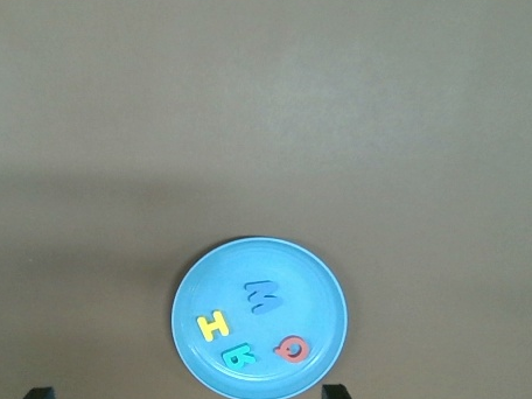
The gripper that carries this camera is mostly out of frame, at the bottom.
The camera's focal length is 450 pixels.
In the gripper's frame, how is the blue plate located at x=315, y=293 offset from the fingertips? Right by 12.4 cm / down by 5.7 cm / forward by 34.7 cm.
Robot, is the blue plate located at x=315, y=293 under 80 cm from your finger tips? Yes.
